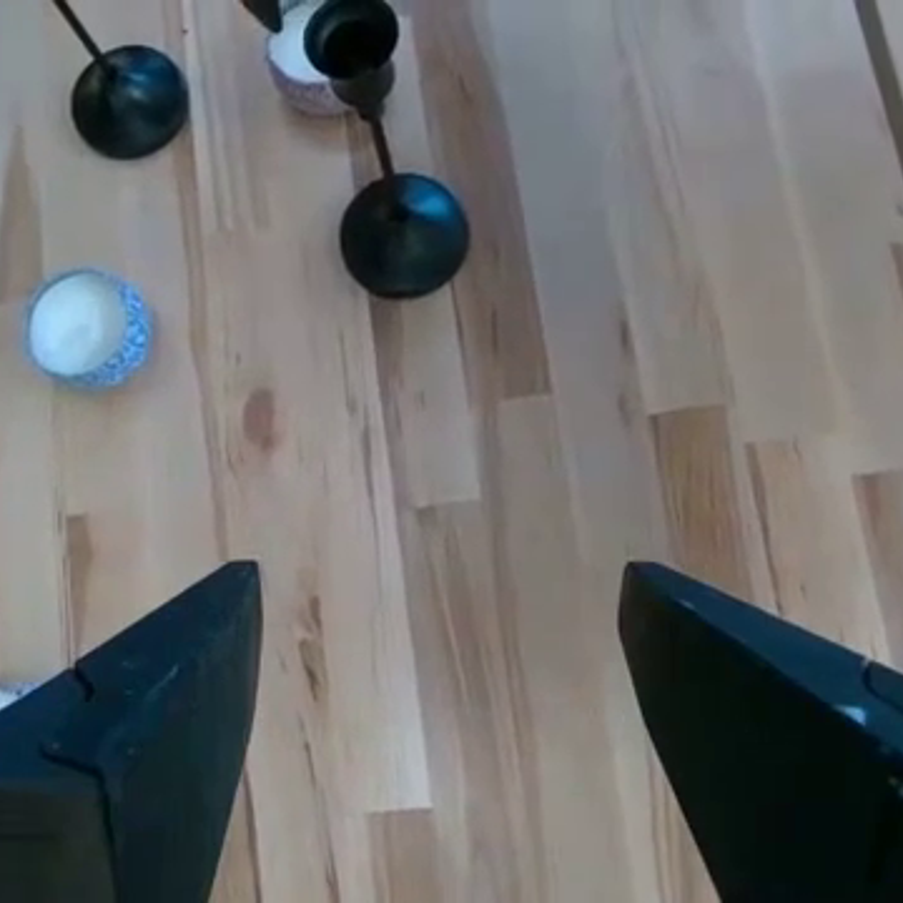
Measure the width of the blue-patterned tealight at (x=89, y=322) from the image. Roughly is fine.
Approximately 64mm.
